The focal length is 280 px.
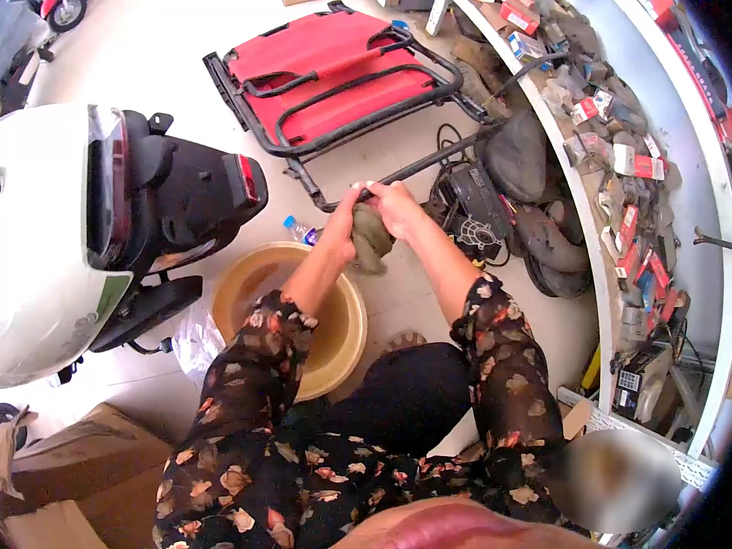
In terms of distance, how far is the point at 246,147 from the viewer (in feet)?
2.29

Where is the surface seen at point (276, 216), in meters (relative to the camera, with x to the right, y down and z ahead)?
(-0.241, -0.158, 0.729)

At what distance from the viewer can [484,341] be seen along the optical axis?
11.83 inches

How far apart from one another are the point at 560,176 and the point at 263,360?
3.084ft

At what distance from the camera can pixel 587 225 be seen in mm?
536

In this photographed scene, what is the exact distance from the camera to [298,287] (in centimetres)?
39.8

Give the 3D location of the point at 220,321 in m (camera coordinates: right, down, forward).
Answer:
(-0.351, 0.118, 0.615)

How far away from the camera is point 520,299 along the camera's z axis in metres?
0.91

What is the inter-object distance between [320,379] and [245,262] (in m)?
0.33

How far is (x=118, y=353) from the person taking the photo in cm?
72.4

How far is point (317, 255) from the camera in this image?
1.373ft

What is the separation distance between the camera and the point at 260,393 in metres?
0.31

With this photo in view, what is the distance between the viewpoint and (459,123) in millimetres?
781

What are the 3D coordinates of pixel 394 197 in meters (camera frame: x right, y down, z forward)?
(0.043, -0.113, 0.408)
